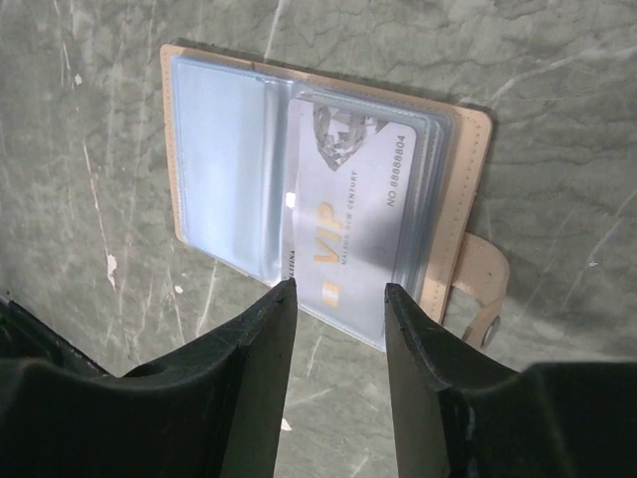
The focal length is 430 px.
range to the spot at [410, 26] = 0.14 m.
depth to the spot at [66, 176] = 0.33 m.
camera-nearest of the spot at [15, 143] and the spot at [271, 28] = The spot at [271, 28].
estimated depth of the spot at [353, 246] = 0.17 m.
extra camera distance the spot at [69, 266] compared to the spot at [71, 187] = 0.05 m.
